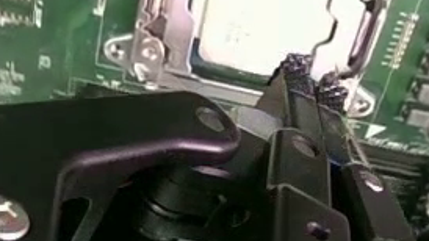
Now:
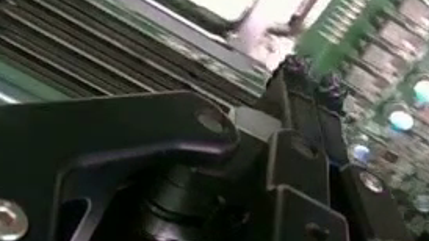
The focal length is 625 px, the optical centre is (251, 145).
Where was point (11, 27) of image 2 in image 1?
hidden
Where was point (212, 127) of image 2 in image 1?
on the gripper
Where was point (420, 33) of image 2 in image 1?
out of view
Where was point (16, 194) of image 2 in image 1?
on the gripper
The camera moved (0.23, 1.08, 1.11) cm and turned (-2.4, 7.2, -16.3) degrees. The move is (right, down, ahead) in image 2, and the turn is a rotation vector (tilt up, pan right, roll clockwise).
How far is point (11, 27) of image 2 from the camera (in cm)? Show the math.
Match in image 1: hidden, so can't triangulate
Estimated depth ≈ 22.1 cm
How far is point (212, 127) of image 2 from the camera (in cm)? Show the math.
Match in image 1: it moves with the camera, so can't triangulate
Estimated depth ≈ 11.1 cm
